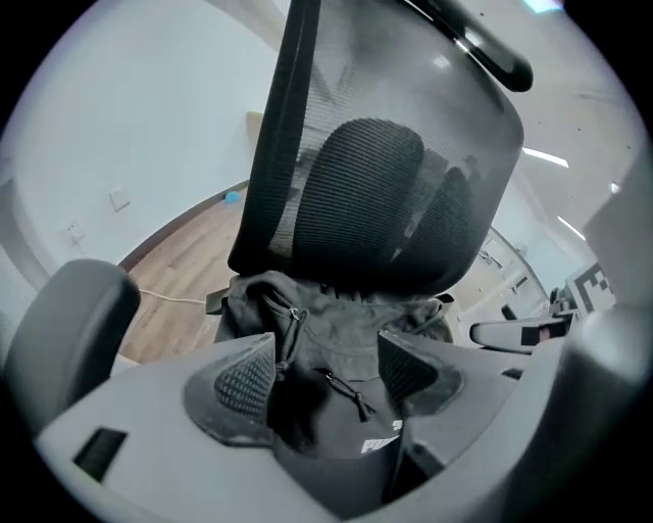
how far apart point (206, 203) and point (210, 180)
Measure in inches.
In the real scene, point (206, 203) and point (210, 180) are separated by 6.8 in, point to point.

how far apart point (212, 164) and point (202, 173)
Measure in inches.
In the real scene, point (212, 164) and point (202, 173) are separated by 4.1 in, point to point.

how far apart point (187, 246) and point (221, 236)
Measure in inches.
In the real scene, point (187, 246) and point (221, 236) are separated by 8.4 in, point to point.

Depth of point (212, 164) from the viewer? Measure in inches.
The z-distance from the camera to point (212, 164) is 32.5 in.

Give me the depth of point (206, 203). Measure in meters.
Point (206, 203) sits 0.927 m from the camera.

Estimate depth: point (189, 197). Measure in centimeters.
The camera is separated from point (189, 197) by 76.1 cm.

